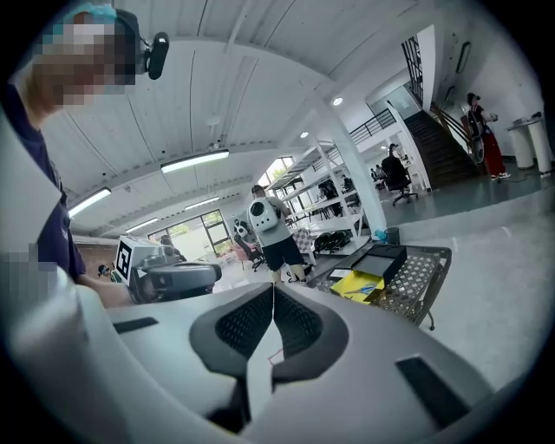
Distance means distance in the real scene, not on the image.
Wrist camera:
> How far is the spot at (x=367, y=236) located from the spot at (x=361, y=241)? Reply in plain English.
The distance from the spot at (x=367, y=236) to the spot at (x=361, y=241) is 0.20 m.
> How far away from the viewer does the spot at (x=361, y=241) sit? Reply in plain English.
The z-distance from the camera to the spot at (x=361, y=241) is 1.96 m.
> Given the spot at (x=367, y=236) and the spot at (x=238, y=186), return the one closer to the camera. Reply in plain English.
In the comparison between the spot at (x=367, y=236) and the spot at (x=238, y=186), the closer to the camera is the spot at (x=367, y=236).
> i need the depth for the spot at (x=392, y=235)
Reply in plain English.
The depth of the spot at (x=392, y=235) is 1.56 m.
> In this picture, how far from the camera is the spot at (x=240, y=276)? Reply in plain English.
The camera depth at the spot at (x=240, y=276) is 3.46 m.
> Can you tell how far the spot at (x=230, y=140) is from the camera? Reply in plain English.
The camera is separated from the spot at (x=230, y=140) by 2.31 m.
